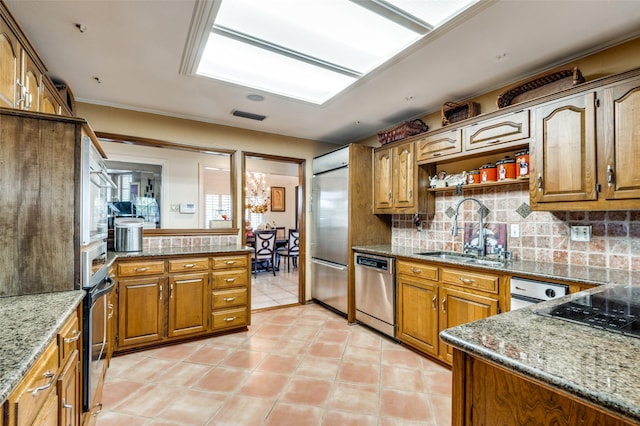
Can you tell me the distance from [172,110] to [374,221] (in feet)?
8.43

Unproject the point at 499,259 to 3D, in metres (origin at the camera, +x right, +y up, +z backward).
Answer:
(1.46, -0.38, -2.53)

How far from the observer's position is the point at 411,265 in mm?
2812

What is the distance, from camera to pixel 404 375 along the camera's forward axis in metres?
2.39

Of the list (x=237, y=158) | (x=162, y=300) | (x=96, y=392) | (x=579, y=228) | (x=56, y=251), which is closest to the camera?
(x=56, y=251)

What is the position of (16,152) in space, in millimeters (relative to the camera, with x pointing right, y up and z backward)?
(-1319, 263, -1347)

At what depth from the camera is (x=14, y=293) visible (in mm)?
1331

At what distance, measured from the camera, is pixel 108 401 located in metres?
2.02

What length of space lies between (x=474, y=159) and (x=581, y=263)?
1202 mm

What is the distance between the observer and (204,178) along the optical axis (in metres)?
4.48

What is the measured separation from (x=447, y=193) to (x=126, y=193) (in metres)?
3.84

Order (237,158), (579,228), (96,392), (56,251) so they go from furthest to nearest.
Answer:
1. (237,158)
2. (579,228)
3. (96,392)
4. (56,251)

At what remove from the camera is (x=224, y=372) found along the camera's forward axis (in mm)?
2426

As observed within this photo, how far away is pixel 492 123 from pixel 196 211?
3680mm

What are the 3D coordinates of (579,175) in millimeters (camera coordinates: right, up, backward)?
(1638, 237, -1956)

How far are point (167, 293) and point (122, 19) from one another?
2188 mm

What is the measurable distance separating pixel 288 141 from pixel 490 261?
2850mm

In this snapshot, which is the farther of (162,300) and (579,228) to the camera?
(162,300)

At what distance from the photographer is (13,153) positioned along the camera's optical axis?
1.34 meters

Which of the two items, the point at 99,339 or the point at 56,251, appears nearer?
the point at 56,251

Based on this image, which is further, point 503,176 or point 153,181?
point 153,181

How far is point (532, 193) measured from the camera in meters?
2.19

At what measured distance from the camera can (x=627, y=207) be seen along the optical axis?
175 centimetres
